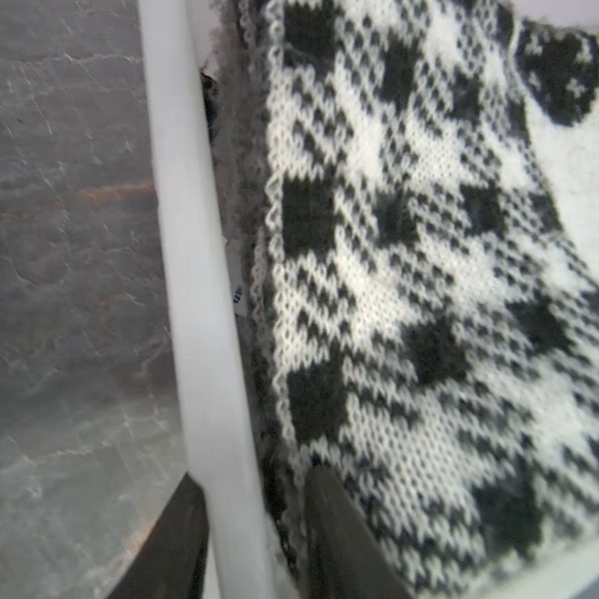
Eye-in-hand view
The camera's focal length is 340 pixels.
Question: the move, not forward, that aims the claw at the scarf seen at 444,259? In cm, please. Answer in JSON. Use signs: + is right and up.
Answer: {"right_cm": 7, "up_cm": 4}

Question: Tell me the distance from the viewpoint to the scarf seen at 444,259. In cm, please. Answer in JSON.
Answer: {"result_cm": 13}

